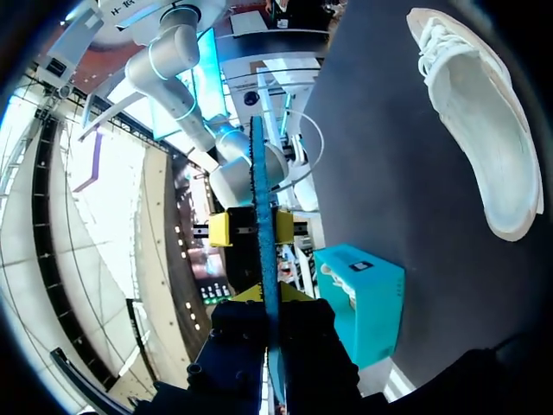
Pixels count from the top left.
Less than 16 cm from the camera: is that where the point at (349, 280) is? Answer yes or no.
No.
